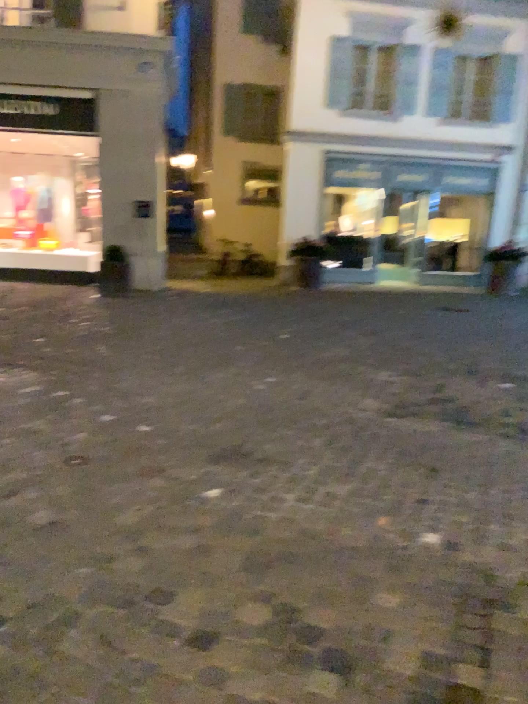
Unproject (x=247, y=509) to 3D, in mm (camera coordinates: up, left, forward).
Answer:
(-758, 71, 2693)

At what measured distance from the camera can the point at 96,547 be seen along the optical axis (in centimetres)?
234

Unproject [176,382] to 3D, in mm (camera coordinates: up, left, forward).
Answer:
(-302, 690, 4641)

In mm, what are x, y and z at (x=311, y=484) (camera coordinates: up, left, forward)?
(-713, -244, 2982)

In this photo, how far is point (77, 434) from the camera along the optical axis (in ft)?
11.4

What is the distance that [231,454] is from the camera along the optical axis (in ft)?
10.9

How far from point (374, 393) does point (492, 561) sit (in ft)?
7.77

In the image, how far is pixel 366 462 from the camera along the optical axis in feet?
10.9

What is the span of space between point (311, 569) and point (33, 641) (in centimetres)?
100

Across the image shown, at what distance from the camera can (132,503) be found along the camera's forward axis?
269 cm

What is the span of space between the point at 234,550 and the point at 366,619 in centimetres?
60

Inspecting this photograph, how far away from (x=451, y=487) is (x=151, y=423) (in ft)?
6.02

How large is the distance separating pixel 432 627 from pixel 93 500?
1551 millimetres

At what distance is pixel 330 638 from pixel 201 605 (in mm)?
455

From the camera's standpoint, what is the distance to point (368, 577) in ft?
7.27

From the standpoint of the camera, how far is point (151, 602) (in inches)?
79.9

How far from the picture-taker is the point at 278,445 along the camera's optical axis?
3.48 metres

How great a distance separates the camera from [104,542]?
2.37 meters
